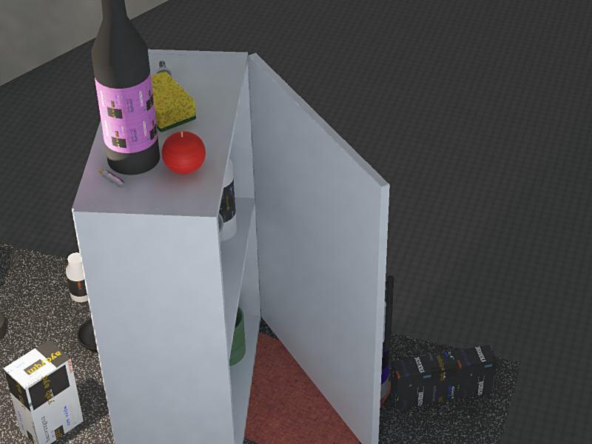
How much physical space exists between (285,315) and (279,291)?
4.9 centimetres

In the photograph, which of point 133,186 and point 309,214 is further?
point 309,214

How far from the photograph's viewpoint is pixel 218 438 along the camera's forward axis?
6.589 ft

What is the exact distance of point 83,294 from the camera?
2413mm

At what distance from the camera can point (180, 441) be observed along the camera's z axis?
2022mm

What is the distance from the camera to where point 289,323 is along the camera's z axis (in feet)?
7.40

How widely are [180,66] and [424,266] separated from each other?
193.5 centimetres

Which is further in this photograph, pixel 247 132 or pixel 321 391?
pixel 321 391

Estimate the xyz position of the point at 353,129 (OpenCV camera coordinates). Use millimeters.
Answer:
(199, -320, 4284)

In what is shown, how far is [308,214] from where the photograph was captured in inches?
78.48

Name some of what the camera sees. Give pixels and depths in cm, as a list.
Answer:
- plug [112,178]: 173.7 cm
- bottle [76,278]: 238.2 cm

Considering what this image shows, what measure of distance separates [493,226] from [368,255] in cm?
211.1

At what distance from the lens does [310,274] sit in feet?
6.82

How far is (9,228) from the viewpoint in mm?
3930

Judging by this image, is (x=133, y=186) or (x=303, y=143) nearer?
(x=133, y=186)

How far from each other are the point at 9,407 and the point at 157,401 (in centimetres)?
40.4

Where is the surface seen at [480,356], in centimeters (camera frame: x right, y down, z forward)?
(32.6, 23.7, 218.2)

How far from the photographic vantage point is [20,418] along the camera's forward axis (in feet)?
7.05
